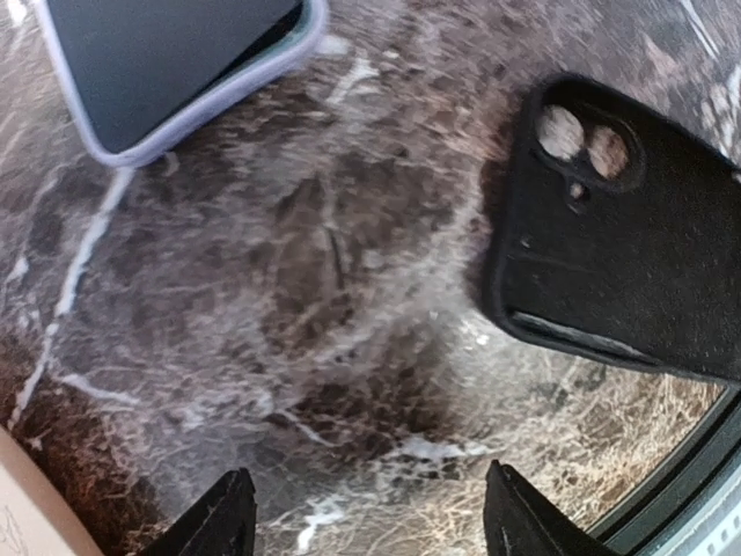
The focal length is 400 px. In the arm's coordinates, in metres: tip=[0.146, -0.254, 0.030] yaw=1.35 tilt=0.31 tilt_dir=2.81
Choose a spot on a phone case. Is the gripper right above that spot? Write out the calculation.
Phone case: at (614, 269)
Going straight down, the gripper lands at: (367, 451)
Offset right in the picture: about 0.075 m
Offset up in the picture: about 0.054 m
Picture right, in the arm's axes = (cos(yaw), sin(yaw)) = (cos(1.35), sin(1.35)) = (0.219, 0.976)
Picture up, in the arm's axes = (-sin(yaw), cos(yaw)) = (-0.976, 0.219)
Move = offset right * picture right + offset up * picture up = 0.075 * (0.219, 0.976) + 0.054 * (-0.976, 0.219) = (-0.036, 0.085) m
Goal = tip + move = (0.146, -0.254) + (-0.036, 0.085) = (0.110, -0.169) m
Distance to move = sqrt((-0.036)^2 + 0.085^2) = 0.092 m
Lined up (within 0.02 m)? 0.092 >= 0.02, so no
